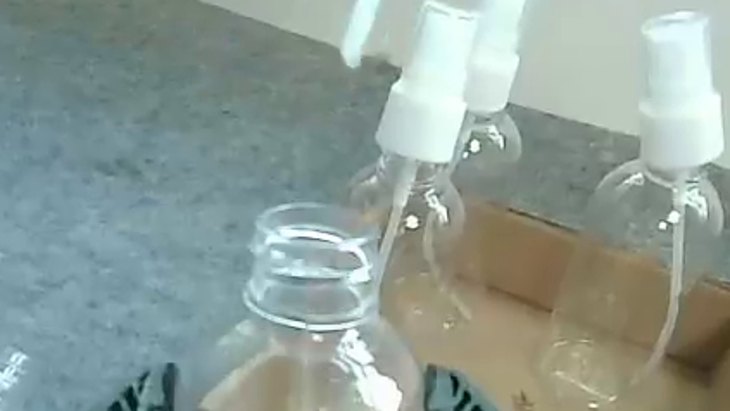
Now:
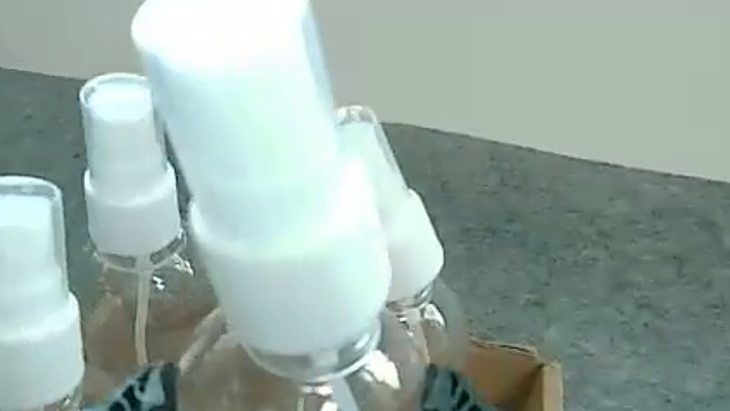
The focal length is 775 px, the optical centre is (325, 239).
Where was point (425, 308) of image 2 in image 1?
[693, 195]
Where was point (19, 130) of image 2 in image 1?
[307, 77]
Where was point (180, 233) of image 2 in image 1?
[505, 109]
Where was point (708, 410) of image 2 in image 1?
out of view
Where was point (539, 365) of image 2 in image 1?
out of view
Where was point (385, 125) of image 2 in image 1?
[617, 133]
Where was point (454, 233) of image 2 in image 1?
hidden
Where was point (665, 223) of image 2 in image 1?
out of view
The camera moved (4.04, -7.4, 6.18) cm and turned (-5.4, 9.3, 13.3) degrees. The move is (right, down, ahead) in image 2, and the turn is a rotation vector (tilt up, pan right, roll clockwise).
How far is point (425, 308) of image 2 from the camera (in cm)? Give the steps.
In image 1: (693, 195)
Lens distortion: small
Without the rotation = (693, 195) rotated by (5.4, -9.3, -13.3) degrees = (527, 60)
Disparity in y = 60 - 308 = -248 px
Pixels from centre = 60 - 239 = -179 px
Depth = (focal length * move down - pixels from centre * move ahead) / disparity = (775 * (-7.4) - (-179) * 6.18) / (-248) = (-5735 - (-1106.22)) / (-248) = -4628.78 / (-248) = 18.7 cm
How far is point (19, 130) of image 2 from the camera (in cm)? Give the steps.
In image 1: (307, 77)
Lens distortion: small
Without the rotation = (307, 77) rotated by (5.4, -9.3, -13.3) degrees = (131, 19)
Disparity in x = 131 - 19 = 112 px
Pixels from centre = 131 - 325 = -194 px
Depth = (focal length * move right - pixels from centre * move ahead) / disparity = (775 * 4.04 - (-194) * 6.18) / 112 = (3131 - (-1198.92)) / 112 = 4329.92 / 112 = 38.7 cm
